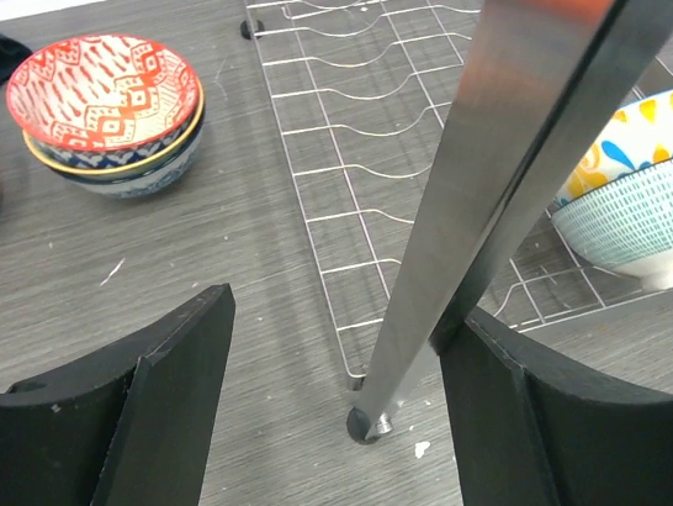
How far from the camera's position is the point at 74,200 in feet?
1.231

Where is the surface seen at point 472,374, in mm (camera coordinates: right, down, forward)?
(31, 28, 110)

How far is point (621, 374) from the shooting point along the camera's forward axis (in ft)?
1.014

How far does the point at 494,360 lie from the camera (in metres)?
0.095

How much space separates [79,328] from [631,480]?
34.0cm

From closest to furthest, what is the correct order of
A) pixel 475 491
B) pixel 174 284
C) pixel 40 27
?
1. pixel 475 491
2. pixel 174 284
3. pixel 40 27

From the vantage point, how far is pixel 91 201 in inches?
14.75

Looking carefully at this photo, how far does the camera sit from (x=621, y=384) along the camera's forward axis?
0.261 feet

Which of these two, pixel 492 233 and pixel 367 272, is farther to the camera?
pixel 367 272

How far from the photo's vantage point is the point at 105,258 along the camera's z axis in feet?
1.150

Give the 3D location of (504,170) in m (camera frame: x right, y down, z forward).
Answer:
(0.025, -0.012, 0.071)

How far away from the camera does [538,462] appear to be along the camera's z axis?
0.246 feet

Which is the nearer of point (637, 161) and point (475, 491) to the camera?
point (475, 491)

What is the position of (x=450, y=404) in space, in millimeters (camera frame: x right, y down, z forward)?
(31, 40, 129)

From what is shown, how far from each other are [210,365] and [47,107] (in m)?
0.299

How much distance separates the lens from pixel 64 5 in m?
0.501

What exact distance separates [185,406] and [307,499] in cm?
19.9

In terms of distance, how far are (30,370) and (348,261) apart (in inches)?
8.69

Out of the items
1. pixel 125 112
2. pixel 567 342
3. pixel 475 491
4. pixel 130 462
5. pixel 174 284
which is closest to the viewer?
pixel 130 462

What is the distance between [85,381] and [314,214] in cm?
29.8

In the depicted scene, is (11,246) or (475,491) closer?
(475,491)

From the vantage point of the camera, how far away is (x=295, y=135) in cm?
40.9

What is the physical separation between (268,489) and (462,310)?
217 millimetres
